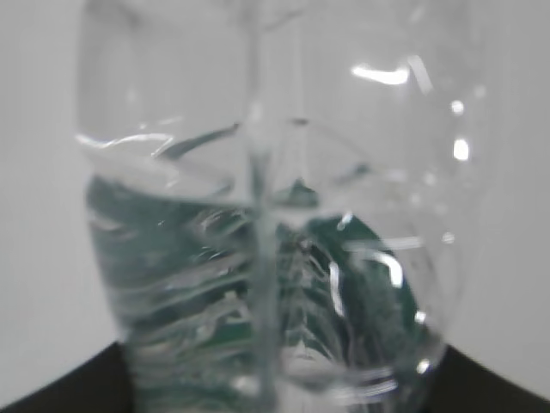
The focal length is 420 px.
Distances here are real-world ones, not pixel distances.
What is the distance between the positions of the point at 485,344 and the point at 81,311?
0.979 feet

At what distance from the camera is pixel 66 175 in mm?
310

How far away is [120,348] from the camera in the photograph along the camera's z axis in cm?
7.8

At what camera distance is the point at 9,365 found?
10.08 inches

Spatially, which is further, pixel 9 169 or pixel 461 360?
pixel 9 169

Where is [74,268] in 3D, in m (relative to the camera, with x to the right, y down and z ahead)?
(-0.153, 0.059, 0.320)

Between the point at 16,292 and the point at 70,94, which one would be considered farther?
the point at 70,94

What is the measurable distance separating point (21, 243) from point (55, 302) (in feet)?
0.188

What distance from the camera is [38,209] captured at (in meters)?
0.281

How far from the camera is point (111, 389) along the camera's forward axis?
0.064 meters

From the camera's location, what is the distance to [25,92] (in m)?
0.268

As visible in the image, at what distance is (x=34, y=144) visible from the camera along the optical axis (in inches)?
10.87

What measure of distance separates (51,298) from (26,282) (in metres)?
0.031

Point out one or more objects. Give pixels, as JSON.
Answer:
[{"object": "bottle", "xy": [267, 257]}]

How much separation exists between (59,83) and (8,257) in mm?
125

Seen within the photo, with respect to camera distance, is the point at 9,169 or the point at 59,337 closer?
the point at 9,169

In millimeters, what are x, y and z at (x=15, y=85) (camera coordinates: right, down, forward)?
(-159, -64, 258)

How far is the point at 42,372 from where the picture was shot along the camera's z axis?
286mm
